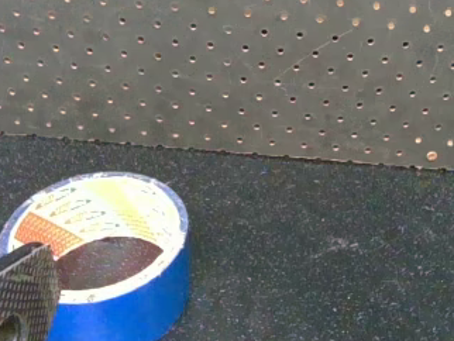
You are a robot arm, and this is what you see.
How far is it from the fingertips to the tape roll at 97,258?
a. 8.9 inches b. 1.5 inches c. 2.7 inches d. 4.9 inches

a

